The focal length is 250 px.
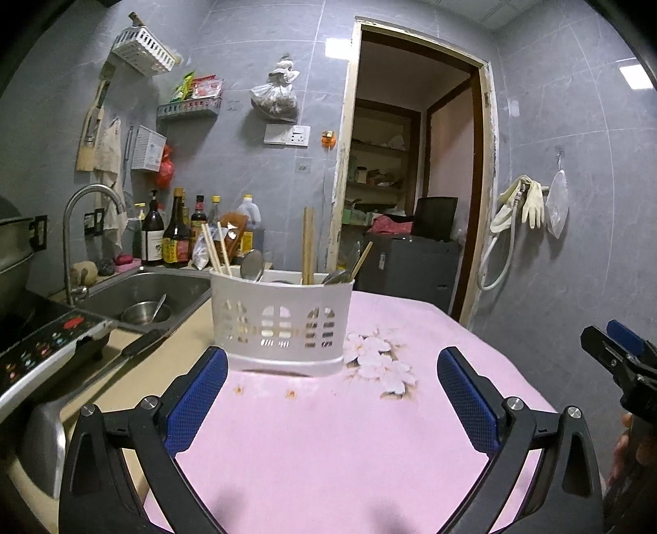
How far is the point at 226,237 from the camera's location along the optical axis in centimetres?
79.3

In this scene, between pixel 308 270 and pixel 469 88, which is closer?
pixel 308 270

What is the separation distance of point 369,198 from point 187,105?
176.9cm

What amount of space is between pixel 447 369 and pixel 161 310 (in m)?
0.794

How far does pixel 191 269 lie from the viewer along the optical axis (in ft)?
2.311

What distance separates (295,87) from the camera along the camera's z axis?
0.795 meters

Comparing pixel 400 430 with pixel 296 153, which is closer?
pixel 400 430

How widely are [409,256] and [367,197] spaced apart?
1.016 meters

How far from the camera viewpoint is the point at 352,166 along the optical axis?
2128mm

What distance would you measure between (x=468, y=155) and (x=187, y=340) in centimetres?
171.9

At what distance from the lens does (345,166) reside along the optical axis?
925 millimetres

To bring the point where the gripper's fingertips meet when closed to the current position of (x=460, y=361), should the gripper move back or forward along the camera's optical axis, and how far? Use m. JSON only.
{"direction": "back", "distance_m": 0.041}

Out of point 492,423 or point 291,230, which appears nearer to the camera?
point 492,423

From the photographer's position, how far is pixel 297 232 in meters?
0.948

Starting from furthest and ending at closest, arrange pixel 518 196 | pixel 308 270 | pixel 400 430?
pixel 518 196 > pixel 308 270 > pixel 400 430

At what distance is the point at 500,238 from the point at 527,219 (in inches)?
7.93

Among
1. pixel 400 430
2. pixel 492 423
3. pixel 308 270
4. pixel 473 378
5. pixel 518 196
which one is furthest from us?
pixel 518 196

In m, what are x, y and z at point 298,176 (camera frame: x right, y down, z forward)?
(-0.119, -0.379, 0.894)

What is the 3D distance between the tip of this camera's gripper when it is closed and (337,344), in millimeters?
204

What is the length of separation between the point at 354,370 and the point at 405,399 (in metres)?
0.087

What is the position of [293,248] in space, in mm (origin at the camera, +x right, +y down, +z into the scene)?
(-140, -110, 961)

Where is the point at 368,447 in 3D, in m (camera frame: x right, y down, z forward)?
(0.038, 0.165, 0.201)

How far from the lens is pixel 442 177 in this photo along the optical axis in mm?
1702

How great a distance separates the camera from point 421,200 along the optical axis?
1.774 metres

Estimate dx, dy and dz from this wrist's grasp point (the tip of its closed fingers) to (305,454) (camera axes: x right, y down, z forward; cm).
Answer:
(-2.2, 12.7, 5.7)

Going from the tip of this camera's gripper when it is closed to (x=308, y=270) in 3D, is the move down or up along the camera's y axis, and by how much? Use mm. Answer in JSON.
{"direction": "up", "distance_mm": 43}

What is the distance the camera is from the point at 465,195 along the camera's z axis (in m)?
1.372
